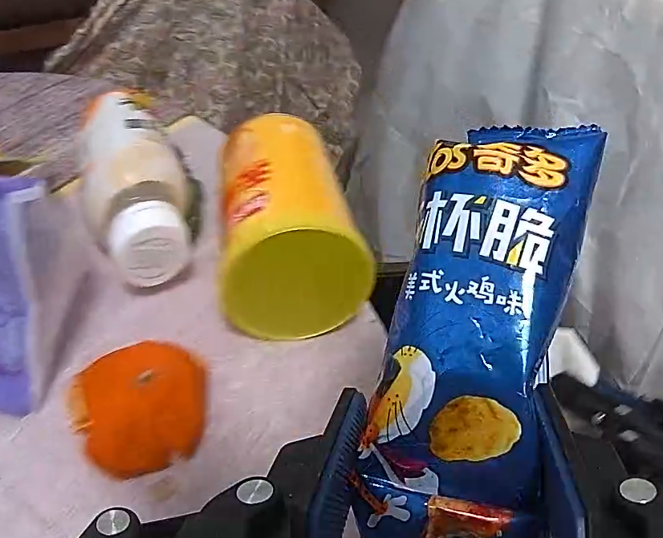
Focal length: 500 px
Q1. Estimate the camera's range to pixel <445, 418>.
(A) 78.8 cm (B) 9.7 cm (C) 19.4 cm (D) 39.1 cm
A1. (B) 9.7 cm

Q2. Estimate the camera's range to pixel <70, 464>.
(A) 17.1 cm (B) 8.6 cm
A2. (A) 17.1 cm

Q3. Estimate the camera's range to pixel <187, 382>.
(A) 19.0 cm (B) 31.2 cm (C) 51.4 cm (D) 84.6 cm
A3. (A) 19.0 cm

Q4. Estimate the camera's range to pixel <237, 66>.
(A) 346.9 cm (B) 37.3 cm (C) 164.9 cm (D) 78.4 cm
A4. (D) 78.4 cm

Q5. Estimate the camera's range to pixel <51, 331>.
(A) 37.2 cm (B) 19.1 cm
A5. (B) 19.1 cm

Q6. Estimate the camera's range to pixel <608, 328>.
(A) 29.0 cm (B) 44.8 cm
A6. (B) 44.8 cm

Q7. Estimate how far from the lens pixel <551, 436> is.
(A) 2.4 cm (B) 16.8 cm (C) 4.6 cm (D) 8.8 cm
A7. (D) 8.8 cm

